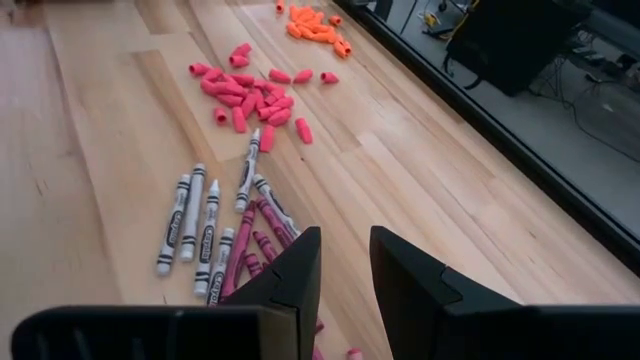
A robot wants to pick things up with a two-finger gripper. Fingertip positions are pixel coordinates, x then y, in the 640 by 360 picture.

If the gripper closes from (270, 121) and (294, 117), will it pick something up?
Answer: No

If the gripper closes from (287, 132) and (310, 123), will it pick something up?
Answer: Yes

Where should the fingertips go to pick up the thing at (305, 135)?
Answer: [[286, 133], [315, 125]]

